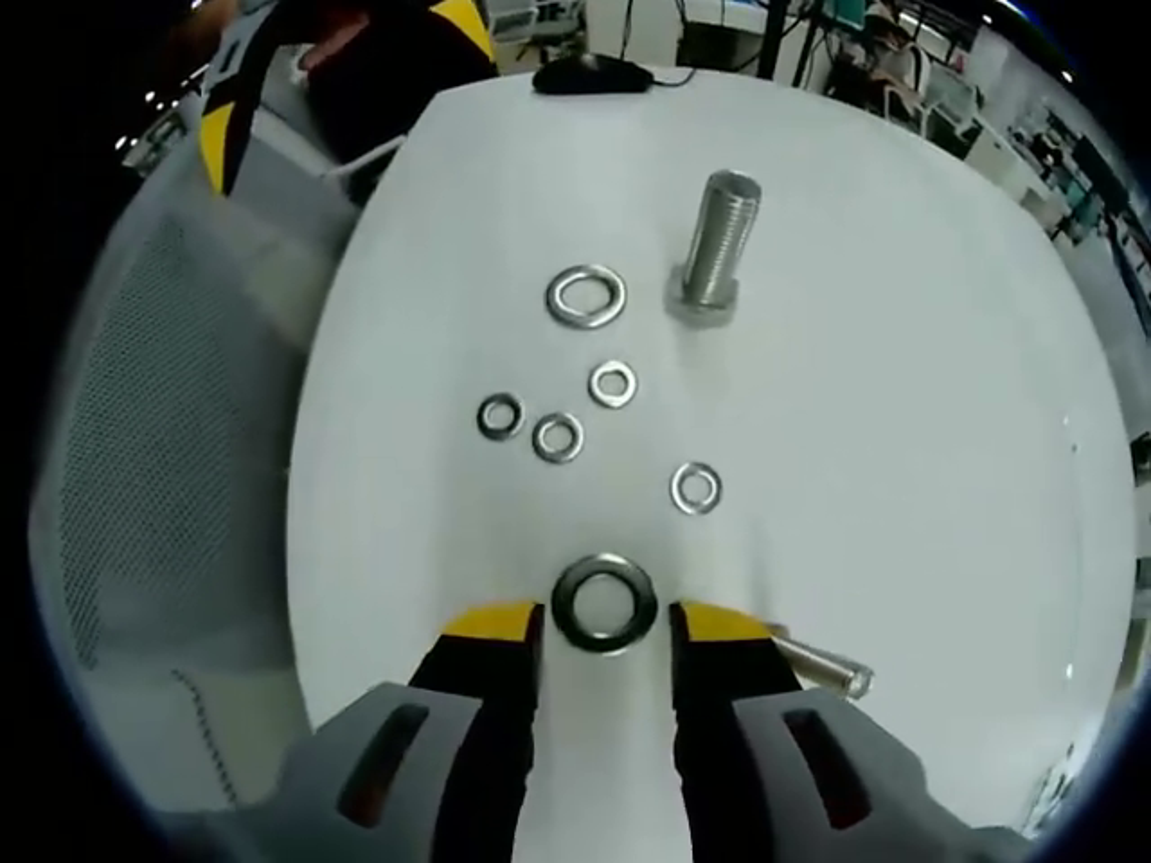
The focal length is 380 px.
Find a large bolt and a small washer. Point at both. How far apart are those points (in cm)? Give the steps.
Large bolt: at (705, 288), depth ≈ 13.4 cm
Small washer: at (614, 400), depth ≈ 14.5 cm
Offset across the image ≈ 5.6 cm
Depth offset = 14.5 - 13.4 = 1.1 cm
Distance = √(offset across the image² + depth offset²) = √(5.6² + 1.1²) = 5.7 cm
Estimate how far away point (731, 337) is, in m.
0.151
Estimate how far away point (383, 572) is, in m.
0.130
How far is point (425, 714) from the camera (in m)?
0.050
